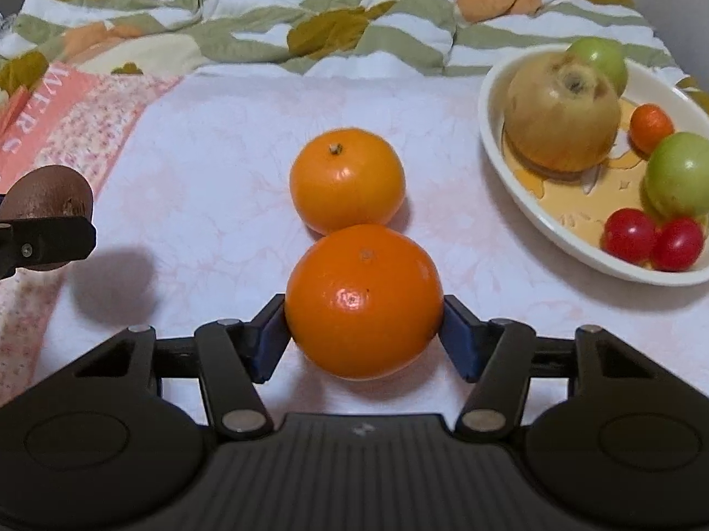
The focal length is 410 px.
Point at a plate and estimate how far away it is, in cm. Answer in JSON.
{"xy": [672, 102], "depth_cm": 24.4}
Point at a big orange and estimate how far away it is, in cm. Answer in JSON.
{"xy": [364, 295], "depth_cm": 11.6}
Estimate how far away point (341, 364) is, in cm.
11.5
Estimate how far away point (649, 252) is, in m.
0.174
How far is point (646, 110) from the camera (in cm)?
22.5
